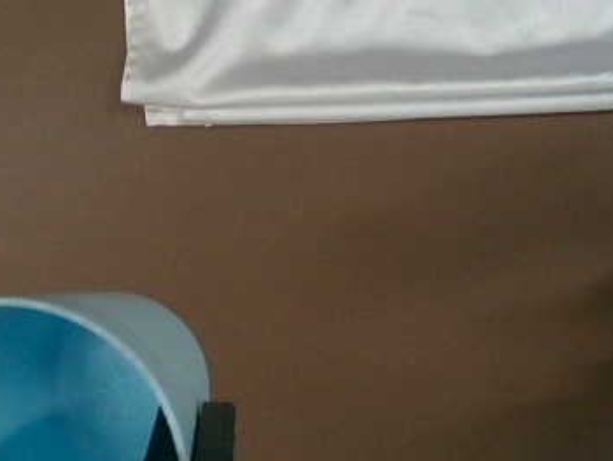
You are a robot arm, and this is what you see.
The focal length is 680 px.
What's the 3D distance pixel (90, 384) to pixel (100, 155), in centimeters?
34.2

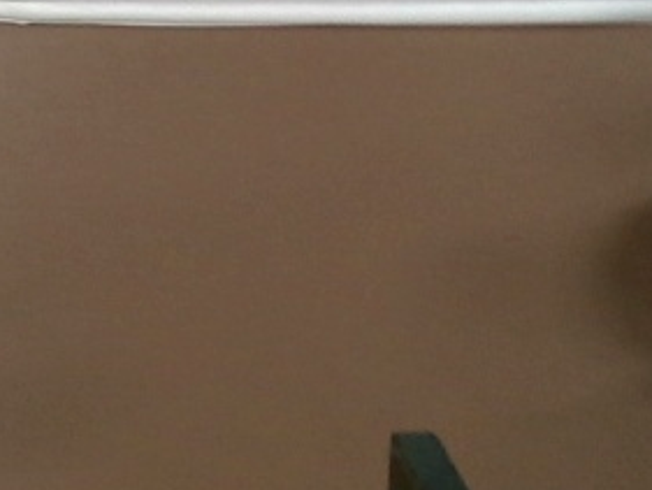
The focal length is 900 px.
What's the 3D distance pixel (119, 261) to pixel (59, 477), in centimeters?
14.2

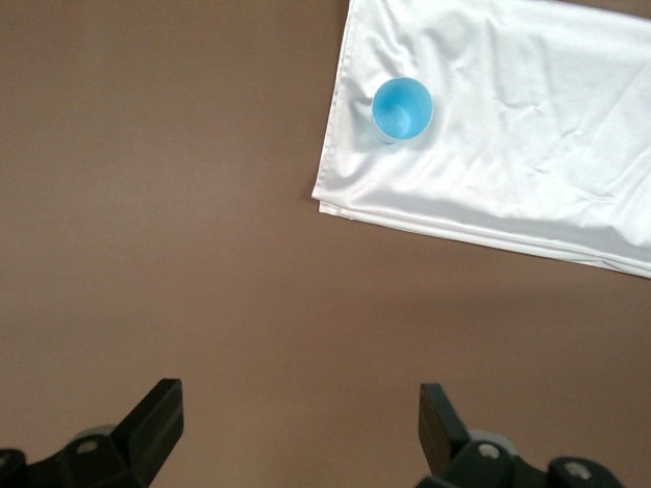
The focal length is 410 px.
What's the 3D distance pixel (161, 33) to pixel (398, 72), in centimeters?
33.9

